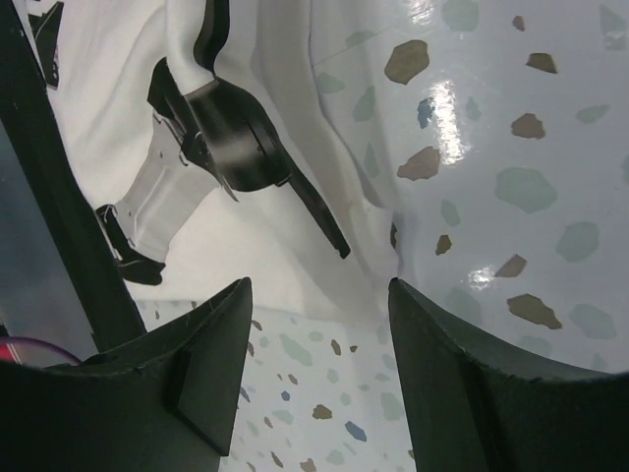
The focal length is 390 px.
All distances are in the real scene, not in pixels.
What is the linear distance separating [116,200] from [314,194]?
6.03 inches

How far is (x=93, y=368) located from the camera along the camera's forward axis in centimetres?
6.6

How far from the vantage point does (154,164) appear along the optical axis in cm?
20.8

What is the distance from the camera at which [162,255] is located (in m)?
0.243

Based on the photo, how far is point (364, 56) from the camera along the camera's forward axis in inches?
6.26

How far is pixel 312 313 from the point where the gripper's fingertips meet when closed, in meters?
0.044

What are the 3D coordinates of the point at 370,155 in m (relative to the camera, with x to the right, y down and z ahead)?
(0.021, -0.039, 0.173)

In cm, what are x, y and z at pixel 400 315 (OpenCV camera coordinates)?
(2.6, 2.4, 13.0)

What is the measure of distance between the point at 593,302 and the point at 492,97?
83 millimetres

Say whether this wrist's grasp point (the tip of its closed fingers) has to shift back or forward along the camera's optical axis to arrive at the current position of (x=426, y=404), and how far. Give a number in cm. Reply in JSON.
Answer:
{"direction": "back", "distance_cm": 5.2}

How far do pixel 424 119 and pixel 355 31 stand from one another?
46mm

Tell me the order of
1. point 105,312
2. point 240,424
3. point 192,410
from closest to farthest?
point 192,410, point 240,424, point 105,312

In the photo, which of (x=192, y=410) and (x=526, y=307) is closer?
(x=192, y=410)

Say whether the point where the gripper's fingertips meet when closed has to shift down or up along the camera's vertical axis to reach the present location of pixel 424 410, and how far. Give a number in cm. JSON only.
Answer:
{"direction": "down", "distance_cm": 2.6}

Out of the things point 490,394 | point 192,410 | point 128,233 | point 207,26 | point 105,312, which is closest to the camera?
point 490,394

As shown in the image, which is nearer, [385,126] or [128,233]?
[385,126]

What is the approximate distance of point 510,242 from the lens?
0.150 metres

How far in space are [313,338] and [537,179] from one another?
151 mm

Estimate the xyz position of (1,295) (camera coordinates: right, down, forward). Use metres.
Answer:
(-0.519, 0.086, 0.618)

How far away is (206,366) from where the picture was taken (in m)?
0.092

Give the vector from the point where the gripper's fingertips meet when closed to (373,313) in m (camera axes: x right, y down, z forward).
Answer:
(0.027, 0.018, 0.046)

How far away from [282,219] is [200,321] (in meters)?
0.056

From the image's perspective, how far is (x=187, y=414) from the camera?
3.13 inches

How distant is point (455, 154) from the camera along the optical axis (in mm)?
151

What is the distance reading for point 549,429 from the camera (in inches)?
1.97

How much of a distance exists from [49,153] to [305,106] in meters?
0.300

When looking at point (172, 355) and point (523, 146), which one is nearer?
point (172, 355)
